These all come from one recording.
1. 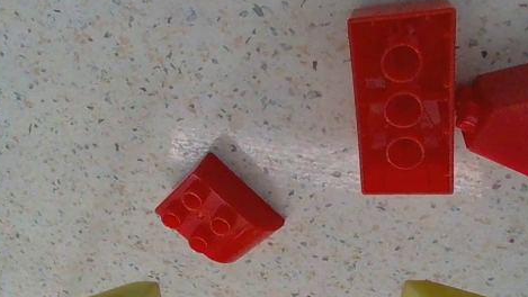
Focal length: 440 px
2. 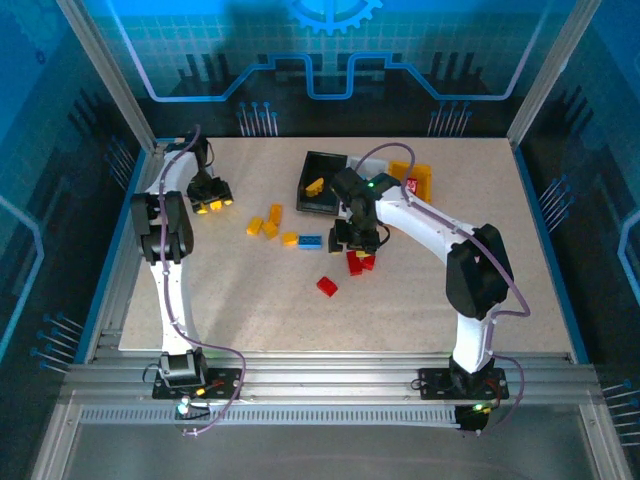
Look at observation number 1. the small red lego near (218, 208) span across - 4.4 cm.
